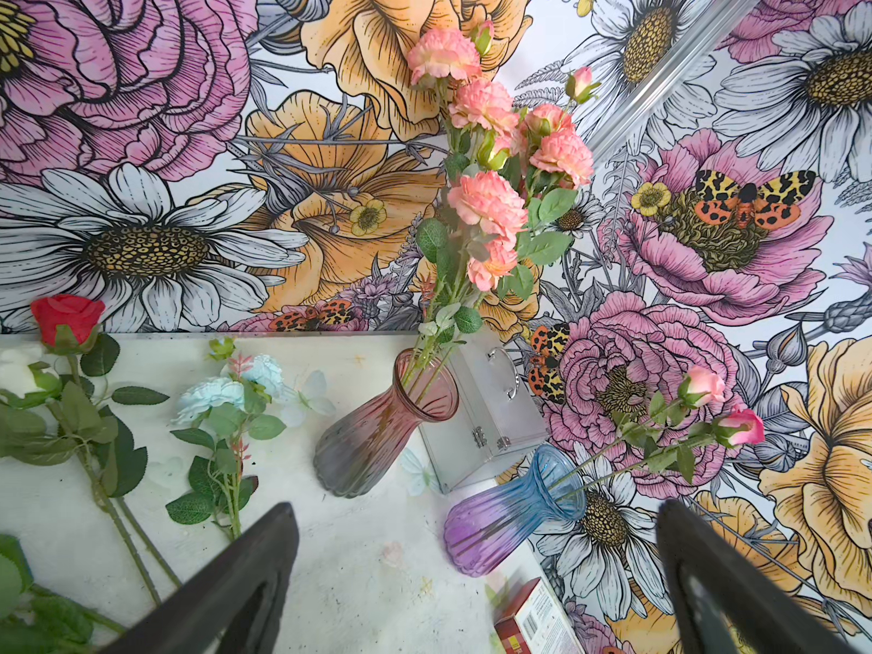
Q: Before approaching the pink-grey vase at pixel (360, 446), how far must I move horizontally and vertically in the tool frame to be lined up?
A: Left: 15.9 cm / down: 27.1 cm
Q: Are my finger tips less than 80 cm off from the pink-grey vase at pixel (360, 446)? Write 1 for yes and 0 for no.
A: 1
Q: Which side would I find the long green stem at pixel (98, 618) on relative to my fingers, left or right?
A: Left
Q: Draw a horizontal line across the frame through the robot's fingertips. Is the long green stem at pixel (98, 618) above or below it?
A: Below
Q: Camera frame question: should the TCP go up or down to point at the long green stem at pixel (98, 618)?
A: Down
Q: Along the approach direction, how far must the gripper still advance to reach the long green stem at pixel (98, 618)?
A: 10.8 cm
